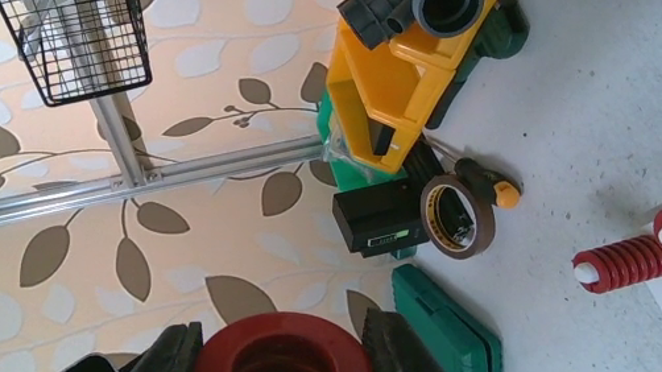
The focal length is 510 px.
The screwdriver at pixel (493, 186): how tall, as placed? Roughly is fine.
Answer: approx. 1 in
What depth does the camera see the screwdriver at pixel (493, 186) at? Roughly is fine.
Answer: approx. 20 in
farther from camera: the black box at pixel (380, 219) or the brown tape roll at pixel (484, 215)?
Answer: the black box
